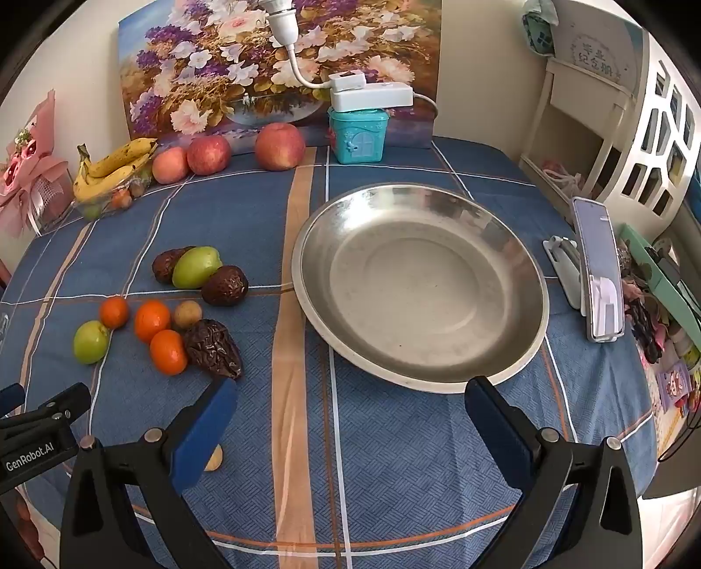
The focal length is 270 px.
Q1. So how far away from us is point (x=384, y=99) in this picture?
A1. About 29 cm

Q2. How far does point (x=437, y=311) lie from the point of view of this shot?
A2. About 22 cm

Q3. Could you estimate how far point (x=321, y=316) is from the camera?
A3. About 19 cm

Q4. Give me the depth of point (x=183, y=178).
A4. About 35 cm

Q5. When you look at this picture and think about how far things are from the camera, which would you say is nearer, point (x=281, y=223) or point (x=258, y=174)?
A5. Point (x=281, y=223)

